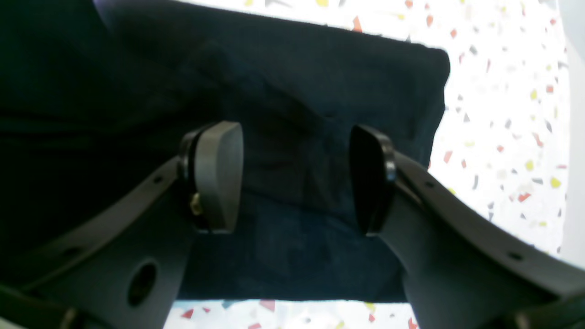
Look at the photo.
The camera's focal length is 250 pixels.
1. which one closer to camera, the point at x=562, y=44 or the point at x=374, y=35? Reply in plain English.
Comparing the point at x=562, y=44 and the point at x=374, y=35, the smaller distance from the camera belongs to the point at x=374, y=35.
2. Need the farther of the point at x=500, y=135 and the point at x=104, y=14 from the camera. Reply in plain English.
Of the two, the point at x=500, y=135 and the point at x=104, y=14, the farther is the point at x=500, y=135.
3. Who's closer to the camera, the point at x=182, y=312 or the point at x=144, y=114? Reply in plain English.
Comparing the point at x=182, y=312 and the point at x=144, y=114, the smaller distance from the camera belongs to the point at x=144, y=114.
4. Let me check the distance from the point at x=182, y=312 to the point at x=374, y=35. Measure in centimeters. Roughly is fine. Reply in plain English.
The point at x=182, y=312 and the point at x=374, y=35 are 25 centimetres apart.
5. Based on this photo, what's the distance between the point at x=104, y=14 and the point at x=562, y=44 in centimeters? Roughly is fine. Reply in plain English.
The point at x=104, y=14 and the point at x=562, y=44 are 41 centimetres apart.
